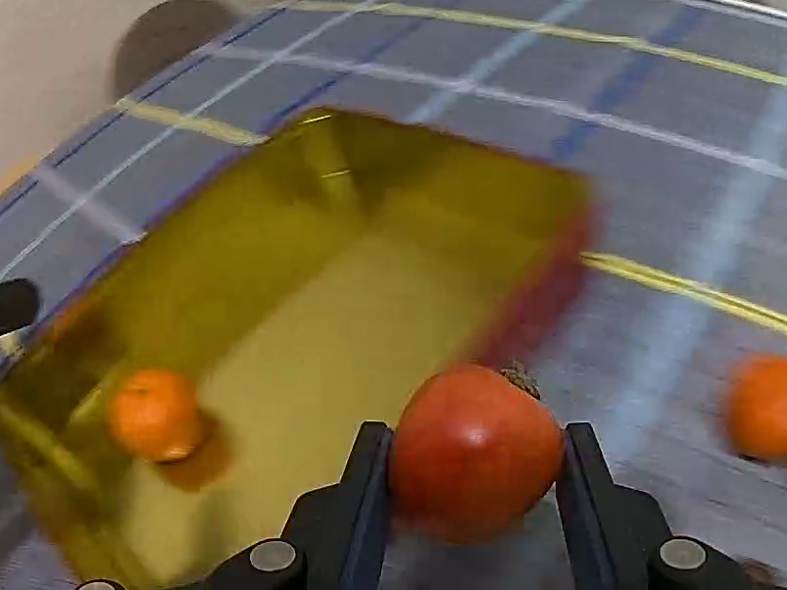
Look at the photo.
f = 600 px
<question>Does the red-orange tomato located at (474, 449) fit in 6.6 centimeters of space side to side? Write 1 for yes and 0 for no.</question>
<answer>1</answer>
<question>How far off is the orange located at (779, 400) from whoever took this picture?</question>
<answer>17.8 centimeters.</answer>
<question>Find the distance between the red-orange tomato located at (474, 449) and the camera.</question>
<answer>10.1 centimeters.</answer>
